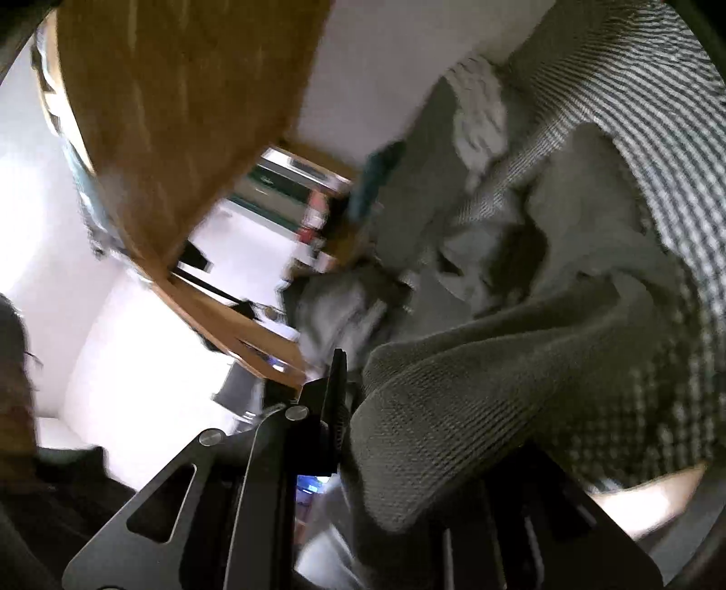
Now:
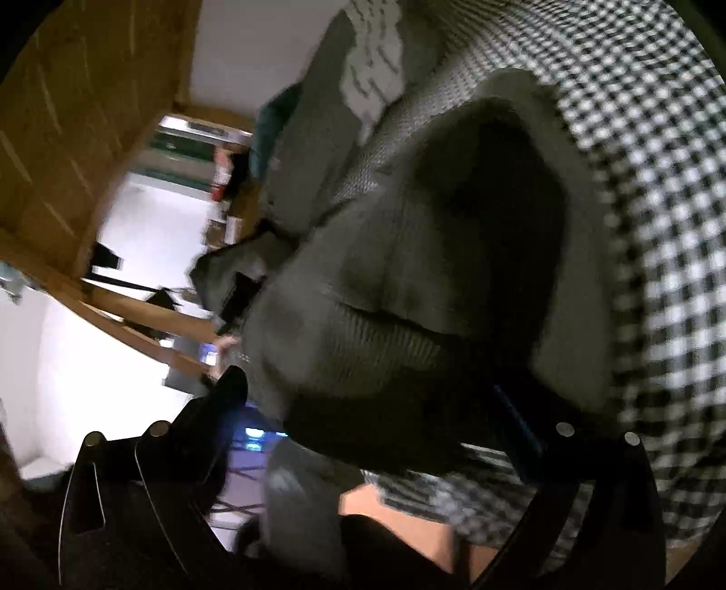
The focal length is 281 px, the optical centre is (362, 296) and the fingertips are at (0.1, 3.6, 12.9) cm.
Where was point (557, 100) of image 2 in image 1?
[618, 145]
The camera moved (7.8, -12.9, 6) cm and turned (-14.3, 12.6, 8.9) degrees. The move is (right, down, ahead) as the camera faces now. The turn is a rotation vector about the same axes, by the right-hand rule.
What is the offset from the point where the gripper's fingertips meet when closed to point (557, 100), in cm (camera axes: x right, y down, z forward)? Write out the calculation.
In image 1: (618, 145)
Lens distortion: too large to triangulate
Depth by eye ≈ 11.8 cm
Right of the camera ≈ 13.2 cm
Down from the camera ≈ -13.2 cm
From the fingertips = (right, down, depth) - fingertips = (13.2, -13.2, 11.8) - (0.1, 3.6, 12.9) = (13.1, -16.8, -1.1) cm
Between the fingers? no
